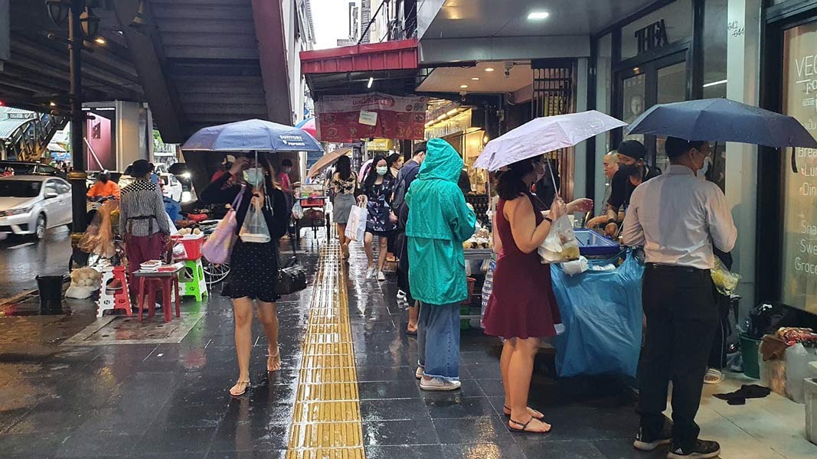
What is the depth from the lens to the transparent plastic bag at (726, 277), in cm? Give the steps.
Opposite edges: (716, 256), (729, 296)
Actual span across the line of sight ~ 31.3 cm
Apparent span = sqrt((729 - 716)**2 + (296 - 256)**2) = 42 px
Focal length ~ 670 px
Depth = focal length * actual span / apparent span = 670 * 31.3 / 42 = 499.3 cm
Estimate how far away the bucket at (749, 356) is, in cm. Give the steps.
Opposite edges: (750, 336), (749, 377)
Actual span across the line of sight ~ 34.3 cm
Apparent span = sqrt((750 - 749)**2 + (377 - 336)**2) = 41 px
Depth = focal length * actual span / apparent span = 670 * 34.3 / 41 = 560.5 cm
